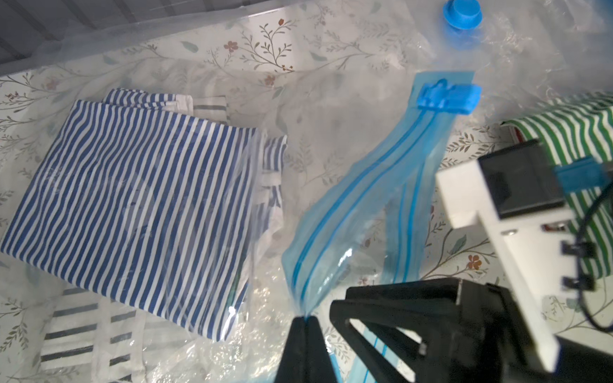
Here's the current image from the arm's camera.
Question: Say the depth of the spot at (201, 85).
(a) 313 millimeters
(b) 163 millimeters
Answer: a

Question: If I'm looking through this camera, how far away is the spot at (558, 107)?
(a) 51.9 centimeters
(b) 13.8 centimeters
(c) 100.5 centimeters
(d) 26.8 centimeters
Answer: d

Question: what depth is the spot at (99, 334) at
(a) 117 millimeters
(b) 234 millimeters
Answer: b

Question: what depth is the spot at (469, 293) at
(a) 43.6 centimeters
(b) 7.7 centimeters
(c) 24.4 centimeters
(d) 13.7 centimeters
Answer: d

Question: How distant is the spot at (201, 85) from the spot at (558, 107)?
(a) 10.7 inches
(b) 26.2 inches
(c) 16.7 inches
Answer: c

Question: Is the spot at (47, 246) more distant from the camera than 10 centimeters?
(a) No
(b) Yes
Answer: b

